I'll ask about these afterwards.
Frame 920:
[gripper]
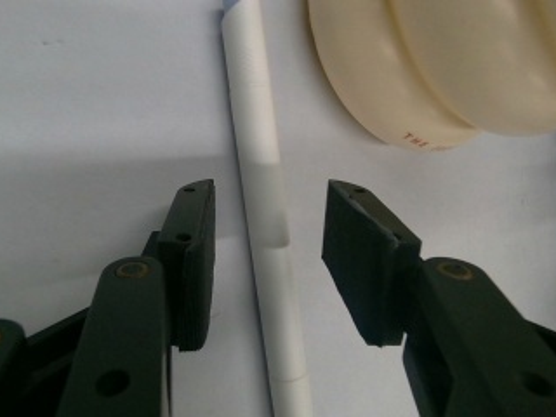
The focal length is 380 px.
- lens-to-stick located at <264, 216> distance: 113 mm
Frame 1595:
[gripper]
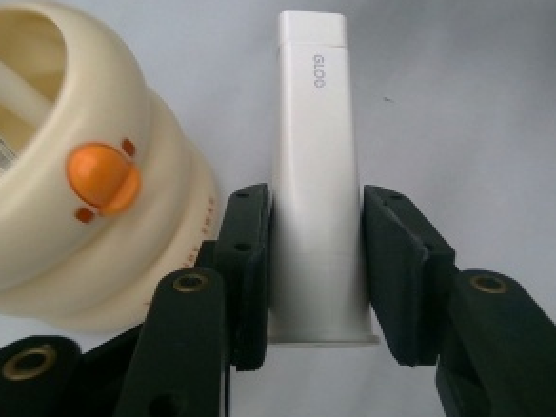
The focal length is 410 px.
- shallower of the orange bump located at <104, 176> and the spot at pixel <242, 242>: the spot at pixel <242, 242>
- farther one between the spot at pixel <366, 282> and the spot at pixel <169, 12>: the spot at pixel <169, 12>
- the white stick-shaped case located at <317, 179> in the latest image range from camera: 102 mm
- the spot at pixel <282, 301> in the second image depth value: 94 mm
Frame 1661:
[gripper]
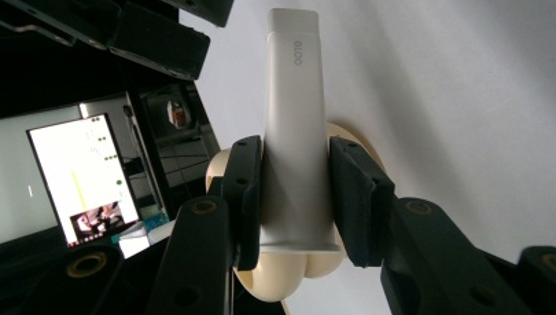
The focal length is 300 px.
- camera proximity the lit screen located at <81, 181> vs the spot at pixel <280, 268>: the spot at pixel <280, 268>
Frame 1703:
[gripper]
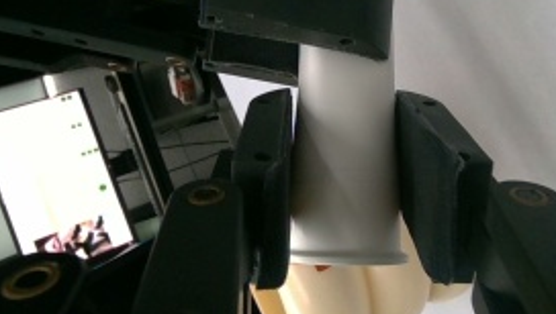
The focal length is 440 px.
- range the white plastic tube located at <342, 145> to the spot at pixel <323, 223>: 16 mm
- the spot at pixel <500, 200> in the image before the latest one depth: 132 mm
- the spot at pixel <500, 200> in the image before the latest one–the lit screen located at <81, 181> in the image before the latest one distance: 1474 mm
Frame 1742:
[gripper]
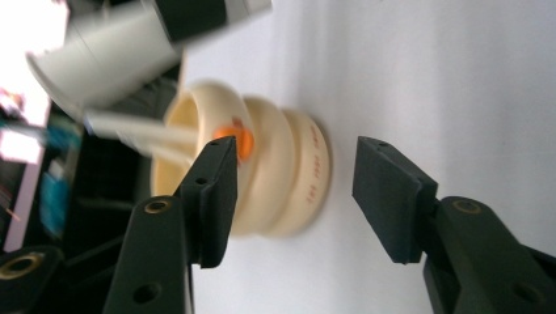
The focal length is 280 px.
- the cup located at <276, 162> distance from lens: 165 mm
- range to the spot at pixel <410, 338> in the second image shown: 79 mm
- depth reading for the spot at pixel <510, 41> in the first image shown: 95 mm
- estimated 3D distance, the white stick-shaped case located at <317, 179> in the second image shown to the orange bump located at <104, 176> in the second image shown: 56 mm
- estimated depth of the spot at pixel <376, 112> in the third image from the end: 183 mm
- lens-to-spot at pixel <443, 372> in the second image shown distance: 76 mm
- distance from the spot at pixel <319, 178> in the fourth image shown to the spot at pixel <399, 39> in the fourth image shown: 138 mm
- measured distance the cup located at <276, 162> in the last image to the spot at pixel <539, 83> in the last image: 127 mm
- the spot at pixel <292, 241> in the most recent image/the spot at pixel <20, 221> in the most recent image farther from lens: the spot at pixel <20, 221> in the most recent image
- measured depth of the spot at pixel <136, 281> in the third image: 62 mm
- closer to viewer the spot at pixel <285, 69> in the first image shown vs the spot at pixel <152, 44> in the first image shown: the spot at pixel <152, 44> in the first image shown
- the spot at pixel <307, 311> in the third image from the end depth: 390 mm
